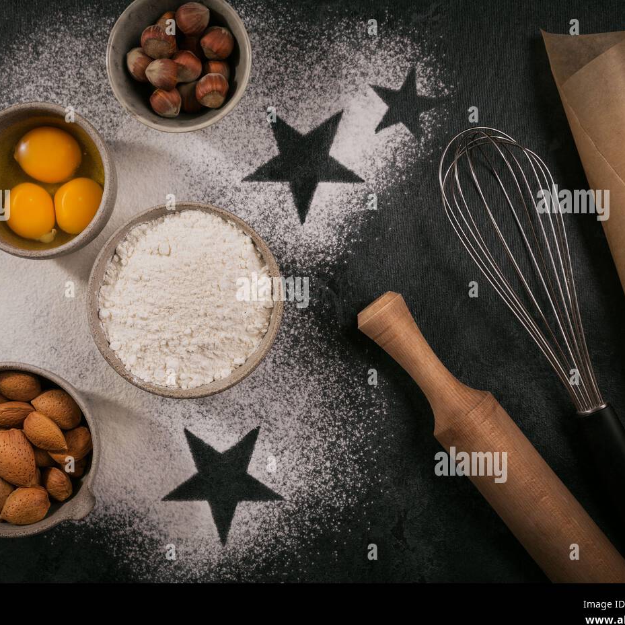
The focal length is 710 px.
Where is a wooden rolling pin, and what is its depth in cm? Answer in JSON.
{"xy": [494, 434], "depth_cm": 39.4}
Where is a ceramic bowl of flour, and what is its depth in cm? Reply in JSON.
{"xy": [184, 301], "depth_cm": 37.4}
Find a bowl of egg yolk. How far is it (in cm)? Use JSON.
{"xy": [38, 181], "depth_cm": 40.9}
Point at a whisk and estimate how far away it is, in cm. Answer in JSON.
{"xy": [544, 305], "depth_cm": 43.4}
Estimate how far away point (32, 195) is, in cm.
39.9
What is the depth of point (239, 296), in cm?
38.1
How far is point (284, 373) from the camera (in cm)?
42.7
